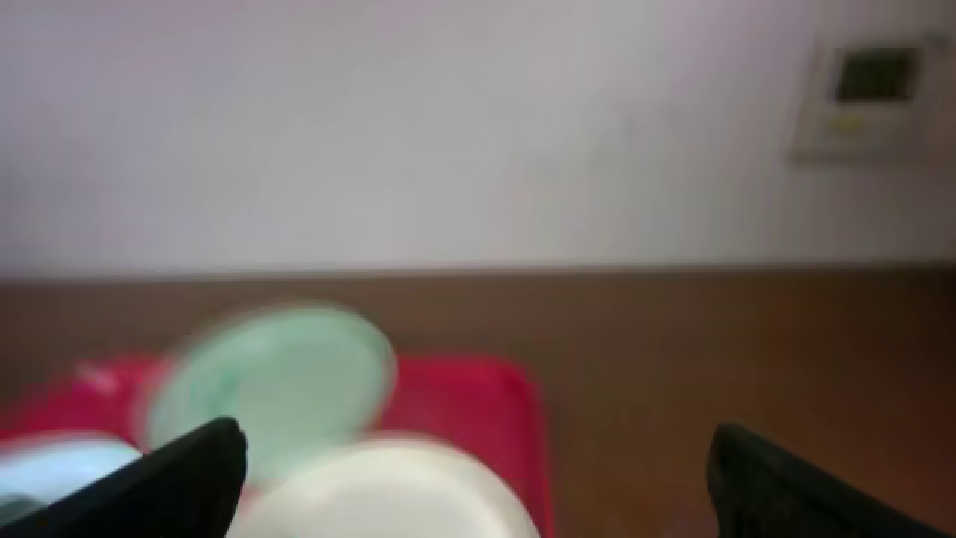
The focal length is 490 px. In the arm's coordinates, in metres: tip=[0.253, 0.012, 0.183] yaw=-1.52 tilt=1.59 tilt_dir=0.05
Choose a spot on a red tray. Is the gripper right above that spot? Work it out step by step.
Red tray: pixel (463, 401)
Going straight down, the gripper lands: below the image
Error right in the image ≈ -0.020 m
Error up in the image ≈ 0.249 m
Image right, in the arm's axes = (cos(yaw), sin(yaw)) = (cos(-1.52), sin(-1.52)) = (0.051, -0.999)
Image up, in the arm's axes = (-sin(yaw), cos(yaw)) = (0.999, 0.051)
Move = error right × image right + error up × image up = -0.020 × (0.051, -0.999) + 0.249 × (0.999, 0.051) = (0.248, 0.033) m
Target = tip + move = (0.253, 0.012) + (0.248, 0.033) = (0.501, 0.045) m
Distance to move = √(0.248² + 0.033²) = 0.250 m
Lined up (within 0.02 m)? 0.250 ≥ 0.02, so no
